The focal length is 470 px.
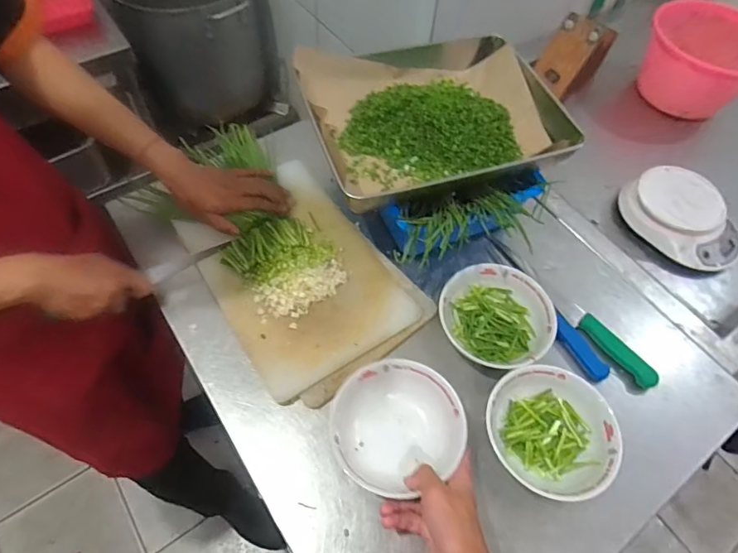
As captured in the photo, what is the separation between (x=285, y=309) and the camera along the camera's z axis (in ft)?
2.079

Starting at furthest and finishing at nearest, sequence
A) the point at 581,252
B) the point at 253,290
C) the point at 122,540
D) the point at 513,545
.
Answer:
the point at 122,540
the point at 581,252
the point at 253,290
the point at 513,545

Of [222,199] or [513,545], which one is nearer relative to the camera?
[513,545]

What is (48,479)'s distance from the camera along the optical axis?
130.9 cm

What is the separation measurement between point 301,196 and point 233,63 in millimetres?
776

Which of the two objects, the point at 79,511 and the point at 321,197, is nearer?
the point at 321,197

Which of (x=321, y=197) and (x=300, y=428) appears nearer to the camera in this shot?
(x=300, y=428)

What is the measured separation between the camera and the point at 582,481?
53.1 cm

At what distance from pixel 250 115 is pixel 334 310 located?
100.0 centimetres

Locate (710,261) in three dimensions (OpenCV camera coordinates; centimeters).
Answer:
(53.3, -2.4, 73.6)

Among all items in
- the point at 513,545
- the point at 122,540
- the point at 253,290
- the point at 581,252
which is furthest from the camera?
the point at 122,540

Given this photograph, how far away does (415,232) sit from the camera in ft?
2.038

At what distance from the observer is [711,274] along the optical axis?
2.444ft

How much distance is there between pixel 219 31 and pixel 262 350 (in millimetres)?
995

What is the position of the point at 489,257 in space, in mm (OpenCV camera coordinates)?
(185, -29, 726)

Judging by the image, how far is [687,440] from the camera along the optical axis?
599 mm

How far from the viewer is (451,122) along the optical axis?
69.0cm

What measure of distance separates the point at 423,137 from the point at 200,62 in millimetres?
872

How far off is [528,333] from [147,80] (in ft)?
4.065

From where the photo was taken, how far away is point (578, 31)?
0.836 m

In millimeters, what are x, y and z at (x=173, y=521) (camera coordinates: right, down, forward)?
(-518, 647, 1244)

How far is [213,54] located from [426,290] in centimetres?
96.7

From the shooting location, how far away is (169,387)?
2.773 ft
